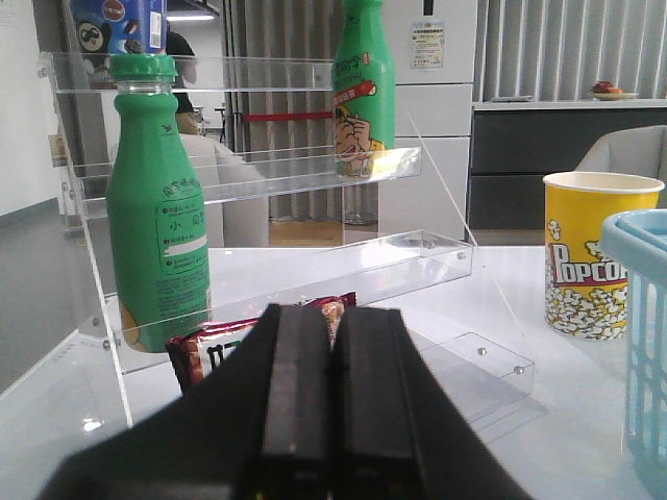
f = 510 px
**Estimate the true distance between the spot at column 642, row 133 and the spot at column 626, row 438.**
Approx. 141.4 cm.

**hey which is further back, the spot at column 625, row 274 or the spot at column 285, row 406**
The spot at column 625, row 274.

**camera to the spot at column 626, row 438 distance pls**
Approx. 39.4 cm.

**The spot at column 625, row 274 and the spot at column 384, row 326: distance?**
Approx. 53.9 cm.

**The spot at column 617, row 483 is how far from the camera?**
Approx. 37.2 cm.

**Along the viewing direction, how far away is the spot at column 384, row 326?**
Approx. 10.5 cm.

